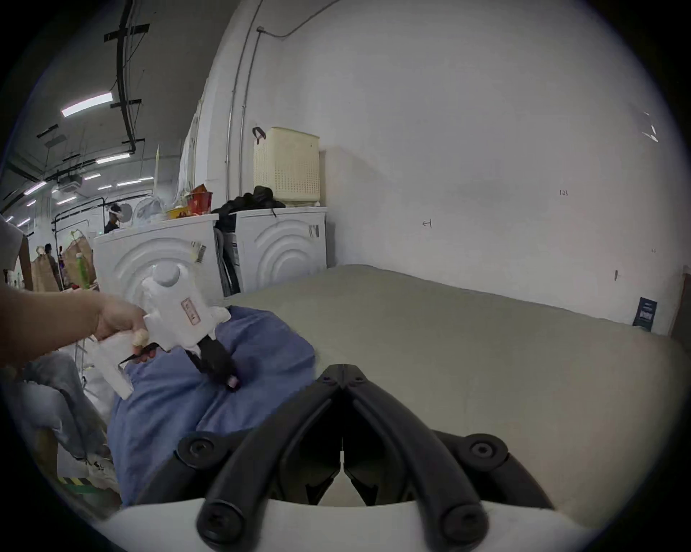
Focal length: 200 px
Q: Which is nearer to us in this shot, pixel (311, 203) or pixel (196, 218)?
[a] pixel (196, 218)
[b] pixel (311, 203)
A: a
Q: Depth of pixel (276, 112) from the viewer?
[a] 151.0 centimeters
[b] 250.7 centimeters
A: a
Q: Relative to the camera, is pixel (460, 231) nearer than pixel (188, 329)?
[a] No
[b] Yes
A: a
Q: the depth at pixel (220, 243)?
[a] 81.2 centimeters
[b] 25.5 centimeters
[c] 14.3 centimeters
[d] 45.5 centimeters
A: a
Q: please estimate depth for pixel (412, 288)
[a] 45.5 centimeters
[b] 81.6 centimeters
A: b
